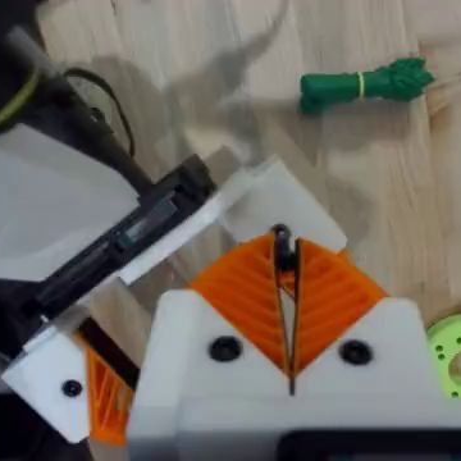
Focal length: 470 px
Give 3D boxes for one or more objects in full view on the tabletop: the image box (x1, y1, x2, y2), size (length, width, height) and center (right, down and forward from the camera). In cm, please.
green bundle: [300, 58, 434, 114], [9.7, 3.1, 2.5], [10.1, -11.1, 35.3] cm

